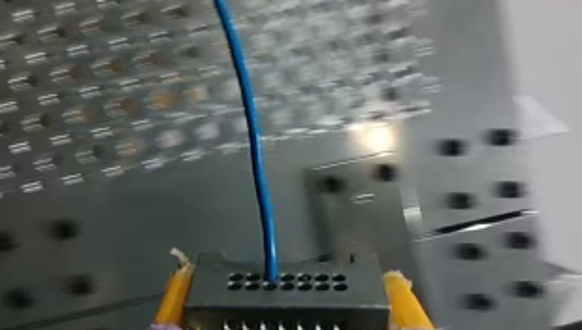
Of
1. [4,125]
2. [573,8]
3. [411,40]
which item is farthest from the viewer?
[573,8]

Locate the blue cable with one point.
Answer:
(251, 132)

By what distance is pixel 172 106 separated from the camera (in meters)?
0.288

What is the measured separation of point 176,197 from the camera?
11.44 inches

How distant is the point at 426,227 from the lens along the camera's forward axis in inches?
12.38

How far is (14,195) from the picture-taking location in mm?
277

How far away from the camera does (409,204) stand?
0.310 m

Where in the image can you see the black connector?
(285, 306)

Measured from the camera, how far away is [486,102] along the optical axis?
0.317 metres

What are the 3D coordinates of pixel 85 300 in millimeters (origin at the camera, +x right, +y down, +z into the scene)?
(-105, 69, 286)

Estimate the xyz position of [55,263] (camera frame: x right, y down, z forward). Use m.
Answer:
(-0.119, 0.049, 0.282)

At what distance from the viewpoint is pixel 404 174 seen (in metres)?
0.310

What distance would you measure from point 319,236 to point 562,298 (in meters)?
0.172

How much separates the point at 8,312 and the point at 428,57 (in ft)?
0.834

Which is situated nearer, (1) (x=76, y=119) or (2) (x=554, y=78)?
(1) (x=76, y=119)

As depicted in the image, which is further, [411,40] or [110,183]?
[411,40]

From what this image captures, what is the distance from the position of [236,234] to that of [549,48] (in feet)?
0.700

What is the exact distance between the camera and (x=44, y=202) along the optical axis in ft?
0.918

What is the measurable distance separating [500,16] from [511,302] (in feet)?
0.525
